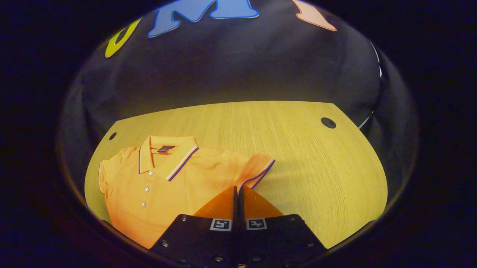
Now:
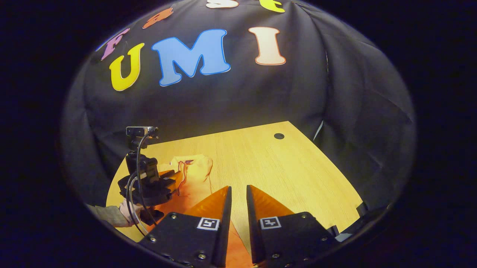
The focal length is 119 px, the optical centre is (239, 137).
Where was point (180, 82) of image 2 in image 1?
[177, 29]
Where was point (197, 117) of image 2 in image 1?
[198, 77]
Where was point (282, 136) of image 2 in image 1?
[333, 124]
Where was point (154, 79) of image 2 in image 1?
[143, 32]
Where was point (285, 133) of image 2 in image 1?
[335, 120]
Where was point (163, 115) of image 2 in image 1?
[150, 77]
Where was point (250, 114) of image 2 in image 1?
[285, 81]
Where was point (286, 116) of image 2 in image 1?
[332, 97]
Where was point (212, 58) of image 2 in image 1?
[232, 3]
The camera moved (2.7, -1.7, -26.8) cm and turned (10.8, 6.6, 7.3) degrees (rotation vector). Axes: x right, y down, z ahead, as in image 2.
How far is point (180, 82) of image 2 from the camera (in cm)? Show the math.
Match in image 1: (177, 29)
Lens distortion: too large to triangulate
Depth by eye: about 49.3 cm
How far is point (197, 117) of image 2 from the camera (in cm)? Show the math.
Match in image 1: (198, 77)
Lens distortion: too large to triangulate
Depth by eye: about 62.6 cm
